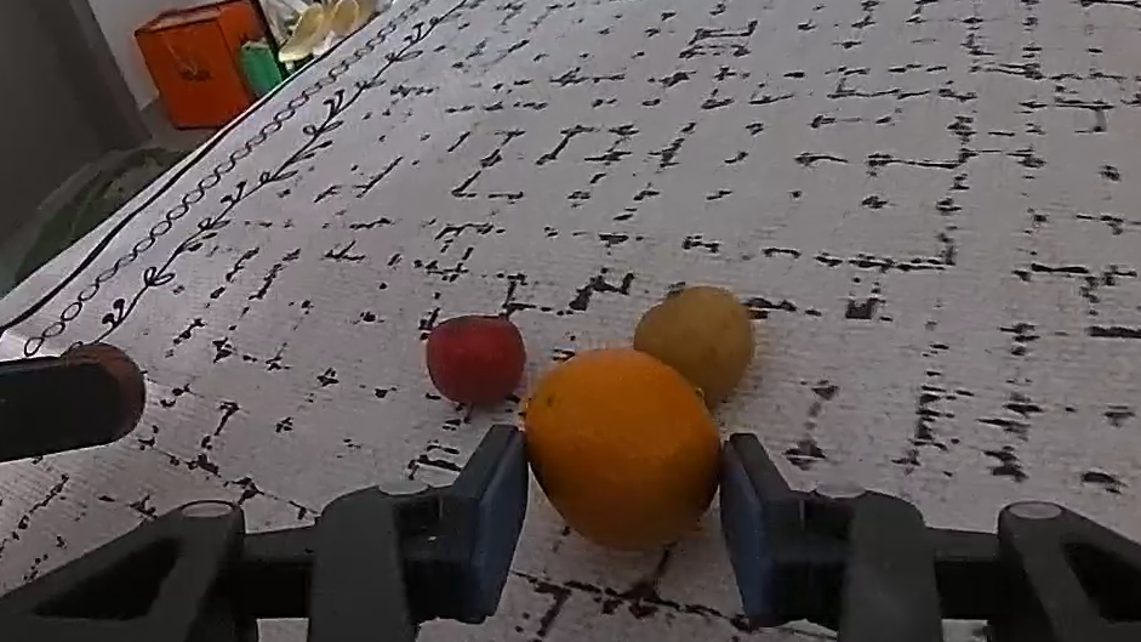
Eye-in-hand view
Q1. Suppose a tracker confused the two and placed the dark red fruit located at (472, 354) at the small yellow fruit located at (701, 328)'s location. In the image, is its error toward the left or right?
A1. Right

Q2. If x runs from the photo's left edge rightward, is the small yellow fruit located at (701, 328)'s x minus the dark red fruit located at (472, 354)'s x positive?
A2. Yes

